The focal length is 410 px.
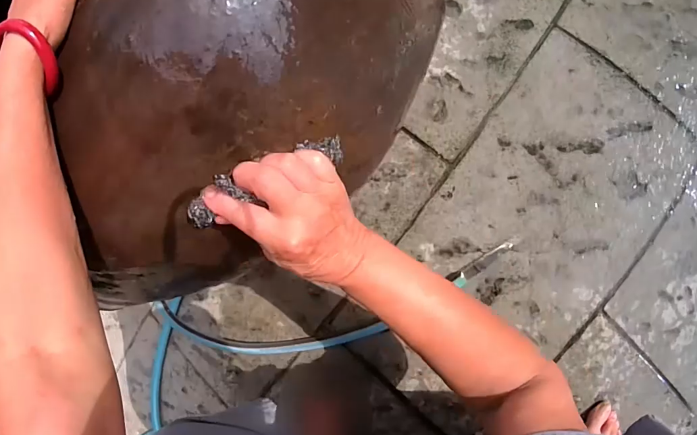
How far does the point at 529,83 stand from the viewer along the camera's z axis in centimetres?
55.0

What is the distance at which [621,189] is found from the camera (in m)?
0.492

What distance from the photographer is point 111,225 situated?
308 millimetres

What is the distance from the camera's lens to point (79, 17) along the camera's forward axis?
234 millimetres

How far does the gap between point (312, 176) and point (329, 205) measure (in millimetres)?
26

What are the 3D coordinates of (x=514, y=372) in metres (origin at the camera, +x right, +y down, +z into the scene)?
(0.140, 0.125, 0.306)

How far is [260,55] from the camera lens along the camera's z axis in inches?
10.47

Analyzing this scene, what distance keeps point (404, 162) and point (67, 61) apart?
477 mm

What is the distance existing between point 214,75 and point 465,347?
0.939 feet

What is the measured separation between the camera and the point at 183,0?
0.239m

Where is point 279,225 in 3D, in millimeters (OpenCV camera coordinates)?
(-47, 6, 280)

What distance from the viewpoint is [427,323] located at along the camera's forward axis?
331 mm

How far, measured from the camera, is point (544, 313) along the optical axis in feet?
1.754

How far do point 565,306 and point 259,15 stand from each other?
1.739 feet

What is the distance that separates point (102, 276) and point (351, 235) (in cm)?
25.0

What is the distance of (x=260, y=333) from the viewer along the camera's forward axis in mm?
699

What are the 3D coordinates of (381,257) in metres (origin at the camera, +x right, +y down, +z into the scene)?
(0.027, 0.033, 0.341)

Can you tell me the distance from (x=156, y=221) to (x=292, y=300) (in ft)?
1.308
